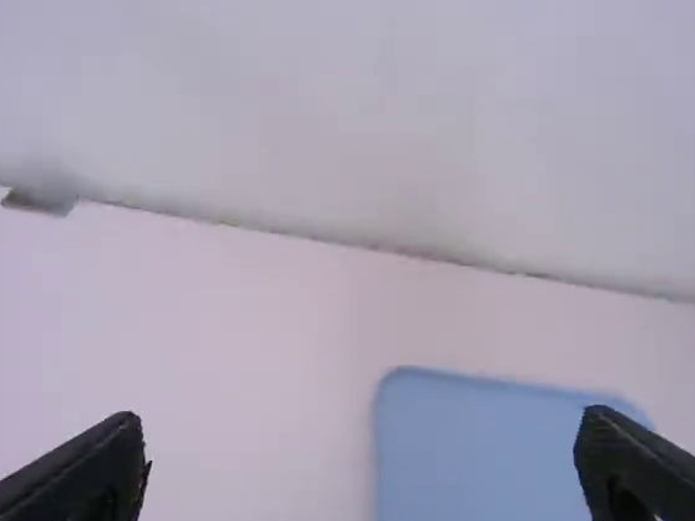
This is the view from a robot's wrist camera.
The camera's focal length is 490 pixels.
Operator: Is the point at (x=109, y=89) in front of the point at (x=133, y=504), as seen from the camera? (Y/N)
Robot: N
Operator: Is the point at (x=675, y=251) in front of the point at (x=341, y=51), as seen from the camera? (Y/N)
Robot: N
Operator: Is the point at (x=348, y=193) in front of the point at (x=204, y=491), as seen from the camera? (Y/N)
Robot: N
